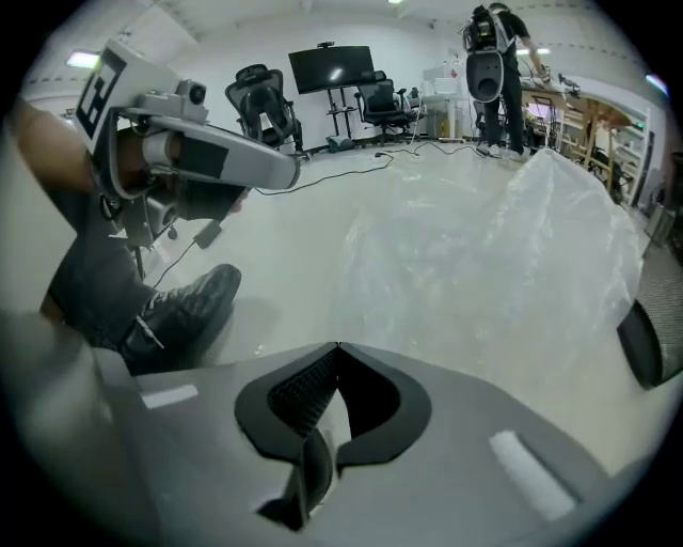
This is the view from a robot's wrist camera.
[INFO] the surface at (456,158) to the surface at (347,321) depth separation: 0.61 m
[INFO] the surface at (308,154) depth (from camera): 2.38 m
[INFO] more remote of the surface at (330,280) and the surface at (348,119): The surface at (348,119)
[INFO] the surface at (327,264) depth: 0.27 m
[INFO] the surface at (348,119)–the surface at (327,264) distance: 3.11 m
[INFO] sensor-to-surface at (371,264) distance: 0.25 m
